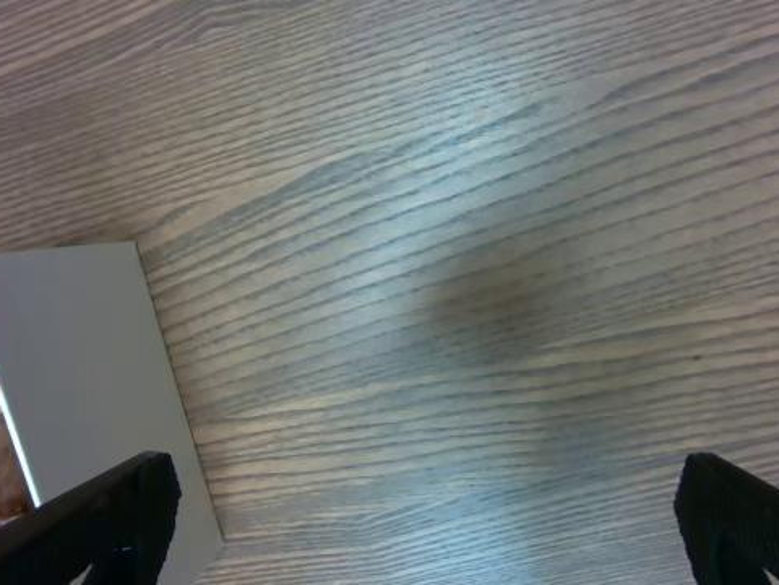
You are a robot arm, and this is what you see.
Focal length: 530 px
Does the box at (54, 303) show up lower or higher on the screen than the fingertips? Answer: higher
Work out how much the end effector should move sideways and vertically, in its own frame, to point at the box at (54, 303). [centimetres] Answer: left 15.8 cm, then down 2.7 cm
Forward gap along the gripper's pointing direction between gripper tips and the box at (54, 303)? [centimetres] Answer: 13.0 cm
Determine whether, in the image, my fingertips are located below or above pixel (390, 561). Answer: above
